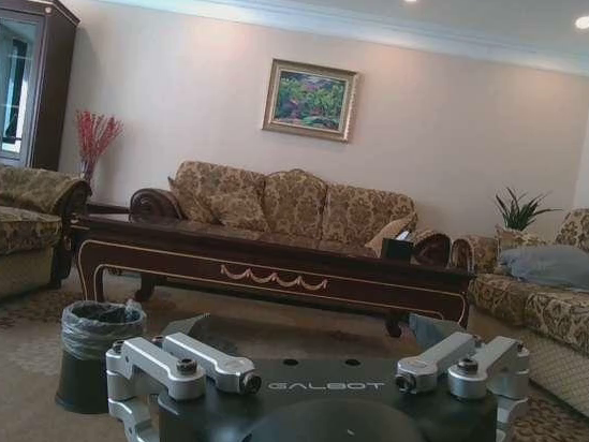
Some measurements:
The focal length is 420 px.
Query: Please give distance of the surface at (583, 158) from the surface at (338, 235). Answer in m. Leave out the unit.
Result: 2.46
Query: What distance separates the surface at (338, 235) from the camera in m? Leave out the unit.
Result: 3.45
Query: Depth of the surface at (136, 186) from the viewer in m? Leave out the unit.
Result: 3.72
Query: Tell me by how much the surface at (149, 55) is farther from the camera than the surface at (477, 289). Answer in m. Leave out the unit.
Result: 1.40
Query: Estimate how far from the lens the surface at (583, 158) is. Answer in m. Leave out the unit.
Result: 3.89
